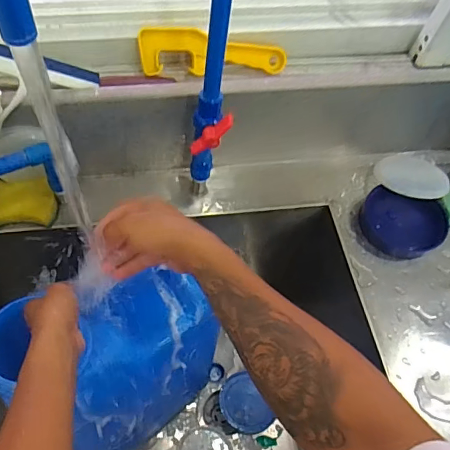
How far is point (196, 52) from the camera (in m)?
0.592
